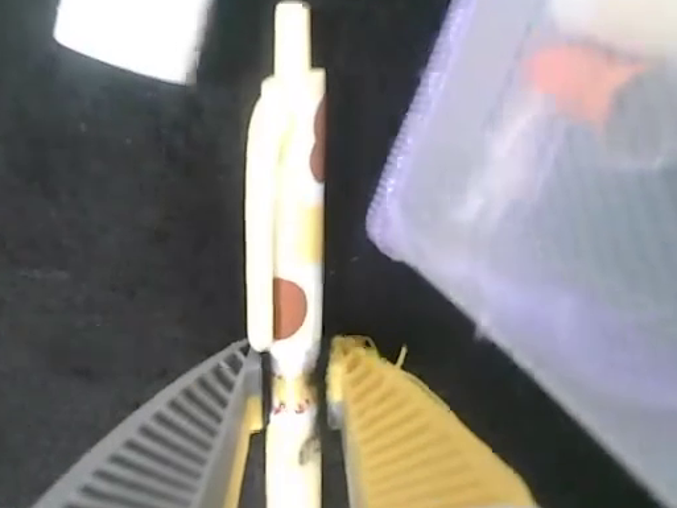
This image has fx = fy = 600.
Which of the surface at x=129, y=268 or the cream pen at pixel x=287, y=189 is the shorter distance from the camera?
The closer one is the cream pen at pixel x=287, y=189.
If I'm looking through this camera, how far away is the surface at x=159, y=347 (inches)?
Depth: 5.7in.
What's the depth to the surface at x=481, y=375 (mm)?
Somewhere near 161mm.
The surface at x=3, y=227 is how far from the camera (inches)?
5.2in or so.
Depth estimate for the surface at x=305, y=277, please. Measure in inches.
The depth is 4.7in.
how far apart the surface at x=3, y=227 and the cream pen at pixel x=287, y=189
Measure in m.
About 0.069m apart.
